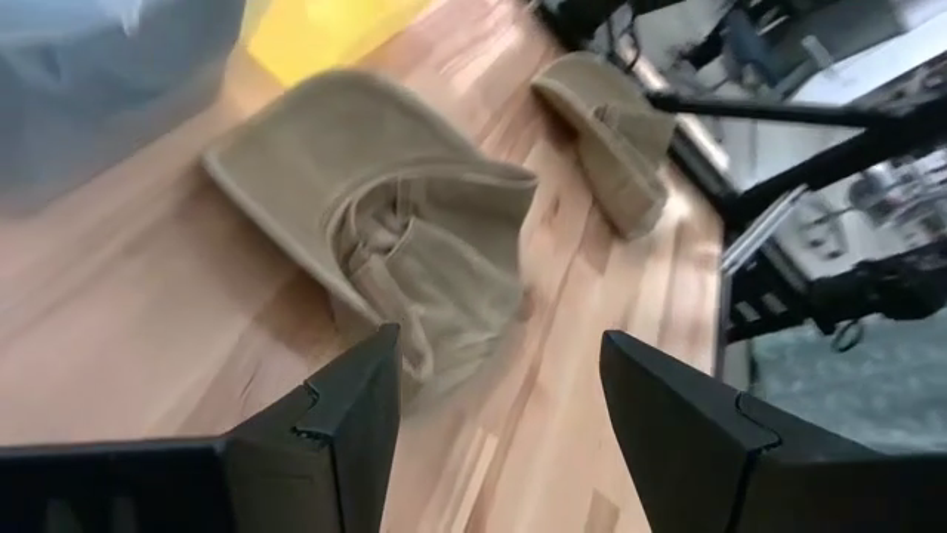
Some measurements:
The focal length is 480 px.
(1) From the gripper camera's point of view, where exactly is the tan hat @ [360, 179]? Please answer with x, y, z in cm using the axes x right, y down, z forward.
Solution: [-8.2, -6.4, 33.5]
